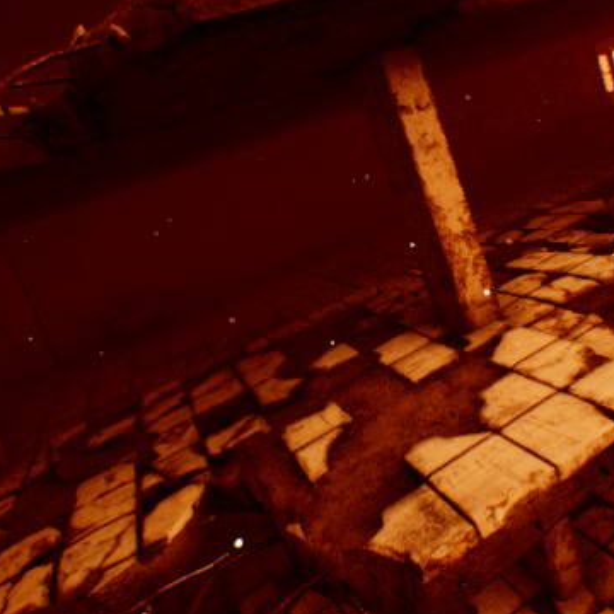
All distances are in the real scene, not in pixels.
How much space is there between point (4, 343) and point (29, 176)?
24.1ft

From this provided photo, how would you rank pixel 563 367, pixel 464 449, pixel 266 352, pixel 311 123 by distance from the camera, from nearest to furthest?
pixel 464 449, pixel 563 367, pixel 266 352, pixel 311 123

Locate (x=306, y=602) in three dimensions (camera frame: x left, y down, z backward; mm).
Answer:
(-56, 3616, -7343)

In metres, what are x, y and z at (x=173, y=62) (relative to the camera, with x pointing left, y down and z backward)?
(0.63, -1.18, -2.59)

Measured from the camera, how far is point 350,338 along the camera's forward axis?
6153 millimetres

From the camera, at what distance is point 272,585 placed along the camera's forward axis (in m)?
7.93

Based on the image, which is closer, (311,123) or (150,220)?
(311,123)

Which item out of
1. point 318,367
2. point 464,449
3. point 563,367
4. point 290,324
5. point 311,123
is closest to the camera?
point 464,449

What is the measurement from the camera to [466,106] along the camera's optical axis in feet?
42.8

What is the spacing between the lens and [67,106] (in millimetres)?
3666

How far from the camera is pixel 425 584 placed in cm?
281

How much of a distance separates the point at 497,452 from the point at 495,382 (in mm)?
839

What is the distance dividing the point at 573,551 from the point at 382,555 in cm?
381

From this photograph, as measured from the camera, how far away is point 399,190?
501cm

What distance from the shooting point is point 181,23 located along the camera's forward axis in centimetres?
217

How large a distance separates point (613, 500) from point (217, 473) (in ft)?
16.3

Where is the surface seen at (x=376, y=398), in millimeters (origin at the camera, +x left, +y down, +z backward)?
(-611, 746, -4705)

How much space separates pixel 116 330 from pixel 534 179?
8787mm

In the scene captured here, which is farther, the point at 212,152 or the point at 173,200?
the point at 173,200

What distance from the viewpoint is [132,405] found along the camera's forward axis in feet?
23.6

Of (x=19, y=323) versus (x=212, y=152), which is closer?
(x=212, y=152)

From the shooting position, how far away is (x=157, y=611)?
8.39 metres

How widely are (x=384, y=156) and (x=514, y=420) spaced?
2.70 meters
